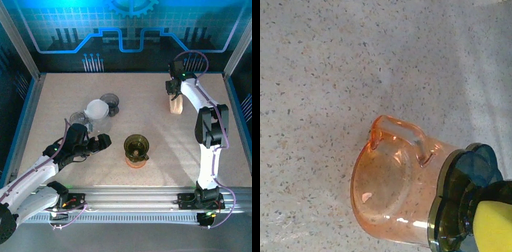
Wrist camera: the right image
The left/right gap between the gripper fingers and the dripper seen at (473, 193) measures 8.6 cm to the right.
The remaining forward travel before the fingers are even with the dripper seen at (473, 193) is 8.1 cm.
